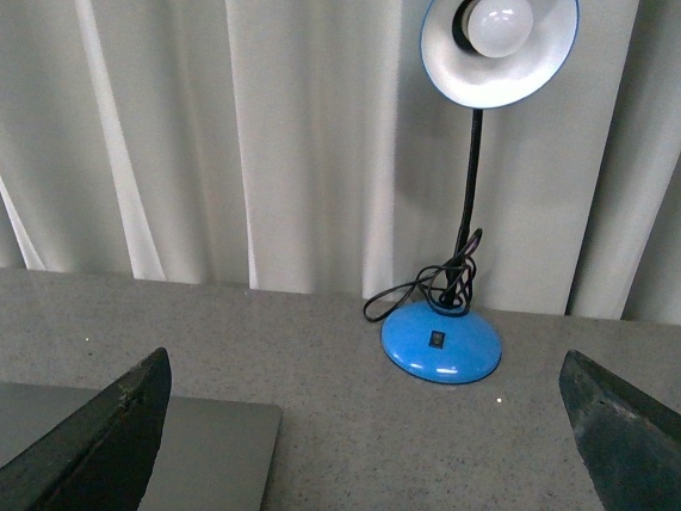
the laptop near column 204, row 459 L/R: Left.
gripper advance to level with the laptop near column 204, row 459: 0.199m.
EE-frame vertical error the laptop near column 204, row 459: Down by 0.300m.
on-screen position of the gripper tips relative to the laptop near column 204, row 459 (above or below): Above.
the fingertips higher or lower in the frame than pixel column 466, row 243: Lower.
